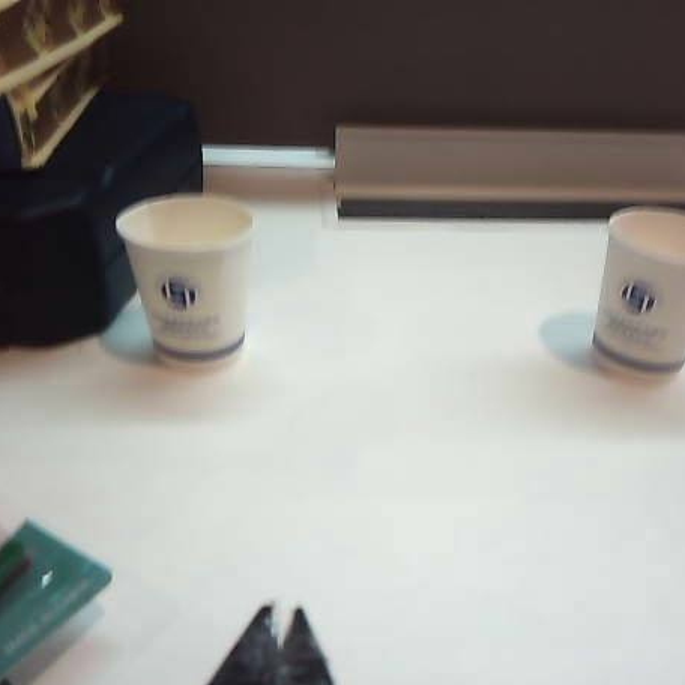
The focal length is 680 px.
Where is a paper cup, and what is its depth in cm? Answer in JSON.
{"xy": [672, 262], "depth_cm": 35.9}
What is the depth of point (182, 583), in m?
0.28
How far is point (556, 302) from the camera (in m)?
0.49
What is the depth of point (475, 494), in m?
0.33
